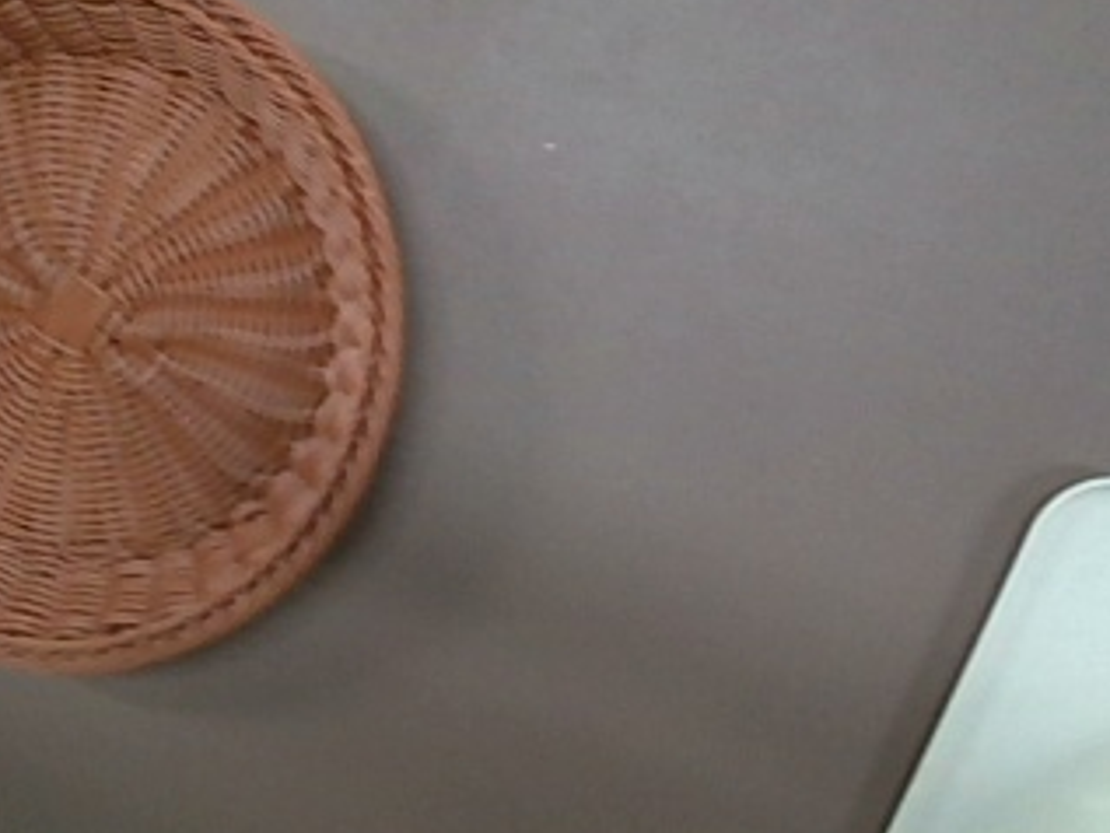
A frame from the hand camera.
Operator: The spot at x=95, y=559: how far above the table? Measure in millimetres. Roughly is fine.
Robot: 18
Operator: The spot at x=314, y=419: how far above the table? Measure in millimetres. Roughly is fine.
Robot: 17
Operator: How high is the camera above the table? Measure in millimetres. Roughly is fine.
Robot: 578
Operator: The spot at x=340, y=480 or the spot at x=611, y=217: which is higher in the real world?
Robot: spot at x=340, y=480
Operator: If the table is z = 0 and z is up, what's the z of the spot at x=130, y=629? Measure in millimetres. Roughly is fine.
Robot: 47
